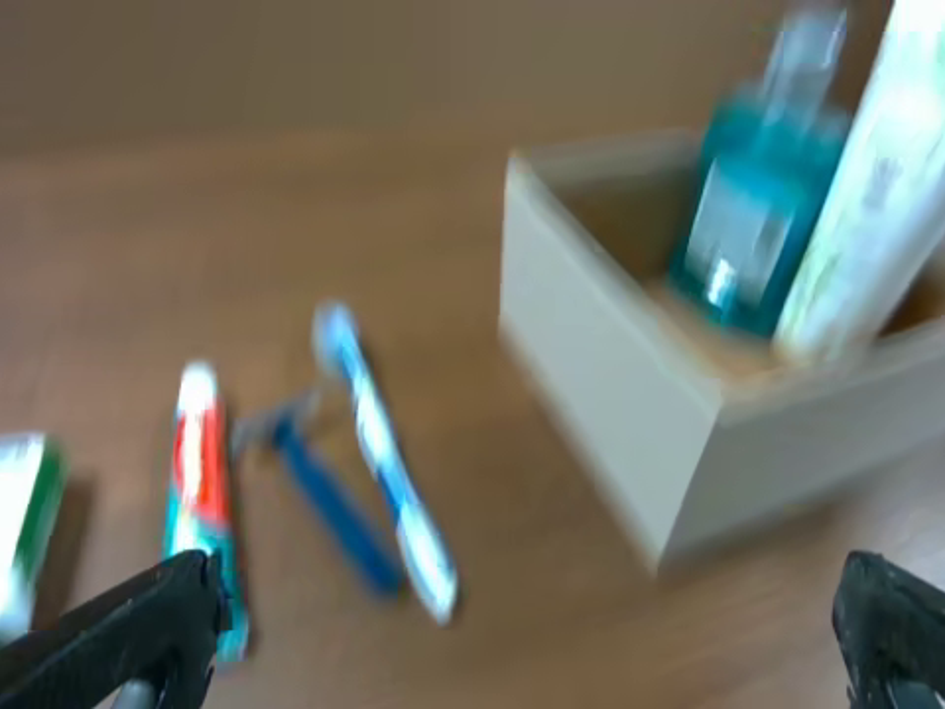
Could you tell me how far to the left or right the box at column 717, row 434 is from the fingers (m)? Tell me briefly.
=> Roughly 0.064 m right.
Could you tell me how far to the left or right the toothbrush at column 337, row 347 is from the fingers (m)? Tell me briefly.
=> Roughly 0.107 m left.
How much more must the gripper move forward for its fingers to be level with the toothbrush at column 337, row 347 (m)? Tell me briefly.
=> Close to 0.244 m.
Depth of the box at column 717, row 434 from the viewer (m)? Answer in a sentence.
=> Its depth is about 0.222 m.
